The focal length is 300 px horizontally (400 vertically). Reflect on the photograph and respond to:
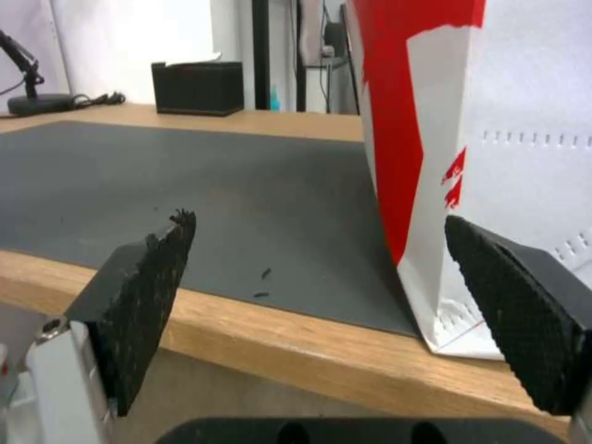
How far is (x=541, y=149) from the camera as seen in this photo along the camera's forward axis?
0.533ft

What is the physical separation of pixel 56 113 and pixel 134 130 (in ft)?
1.156

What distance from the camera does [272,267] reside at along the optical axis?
25.6 cm

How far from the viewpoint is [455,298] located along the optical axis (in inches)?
7.84

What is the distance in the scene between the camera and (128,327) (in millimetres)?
81

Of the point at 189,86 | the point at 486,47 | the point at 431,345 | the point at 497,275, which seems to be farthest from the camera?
the point at 189,86

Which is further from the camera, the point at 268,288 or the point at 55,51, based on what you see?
the point at 55,51

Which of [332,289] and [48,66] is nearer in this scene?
[332,289]

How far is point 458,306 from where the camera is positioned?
200 mm

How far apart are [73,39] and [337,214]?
105.8 cm

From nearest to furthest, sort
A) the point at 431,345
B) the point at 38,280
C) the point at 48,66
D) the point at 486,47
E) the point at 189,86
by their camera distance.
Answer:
the point at 486,47 < the point at 431,345 < the point at 38,280 < the point at 189,86 < the point at 48,66

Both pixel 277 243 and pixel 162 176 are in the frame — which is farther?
pixel 162 176

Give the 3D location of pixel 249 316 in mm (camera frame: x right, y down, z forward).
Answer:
(-33, 51, 216)

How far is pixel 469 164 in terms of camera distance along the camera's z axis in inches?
6.78

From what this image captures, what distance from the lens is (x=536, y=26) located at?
0.484 feet

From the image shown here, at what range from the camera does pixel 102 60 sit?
939 mm

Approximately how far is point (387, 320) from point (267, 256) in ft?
0.362

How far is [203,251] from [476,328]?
21.9 centimetres

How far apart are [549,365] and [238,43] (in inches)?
40.58

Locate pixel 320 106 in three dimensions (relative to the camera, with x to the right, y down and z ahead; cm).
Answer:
(16.6, -55.7, 194.3)

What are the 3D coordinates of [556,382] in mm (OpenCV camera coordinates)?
(67, 31, 76)

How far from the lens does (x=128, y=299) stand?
0.271 feet

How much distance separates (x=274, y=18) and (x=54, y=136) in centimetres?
90.3
